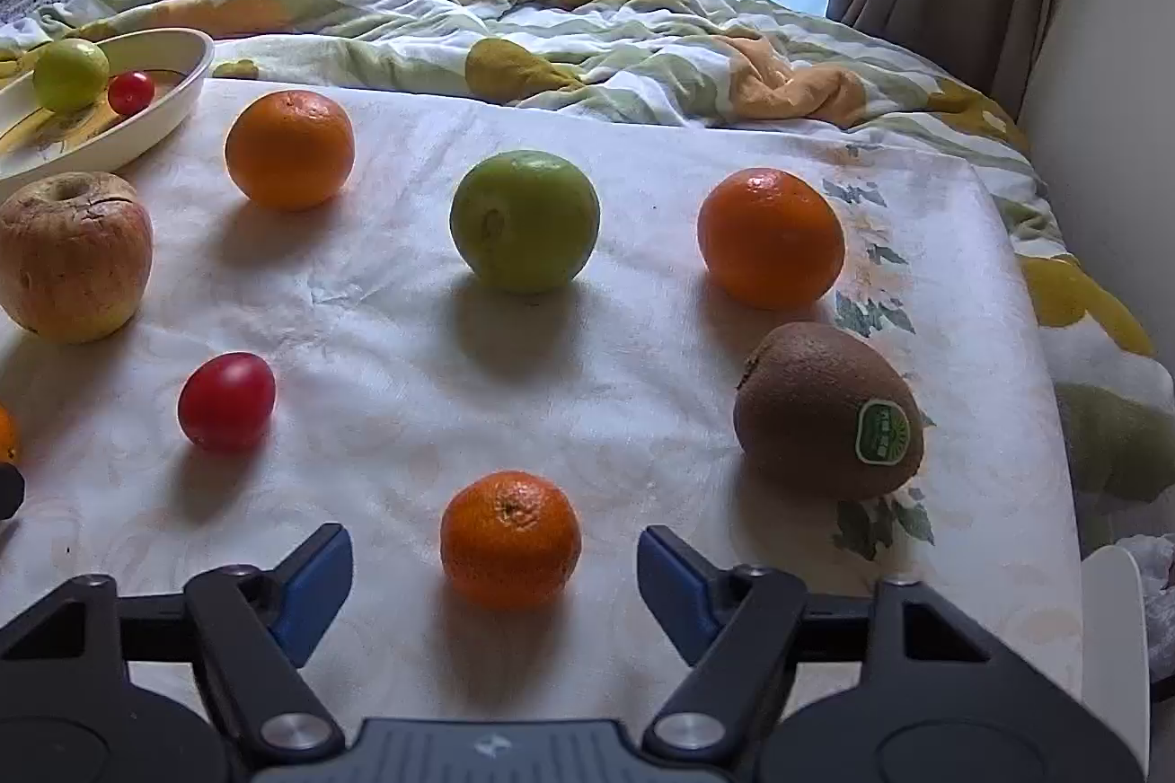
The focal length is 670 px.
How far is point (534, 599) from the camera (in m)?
0.16
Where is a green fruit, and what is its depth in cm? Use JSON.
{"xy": [525, 220], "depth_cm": 21.7}
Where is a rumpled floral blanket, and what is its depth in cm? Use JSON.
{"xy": [572, 34], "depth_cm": 86.2}
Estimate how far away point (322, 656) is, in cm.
15.8
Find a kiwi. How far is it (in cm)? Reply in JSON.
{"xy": [828, 411], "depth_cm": 16.5}
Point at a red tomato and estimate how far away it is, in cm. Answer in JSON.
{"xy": [226, 402], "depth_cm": 18.7}
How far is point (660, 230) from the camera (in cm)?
26.9
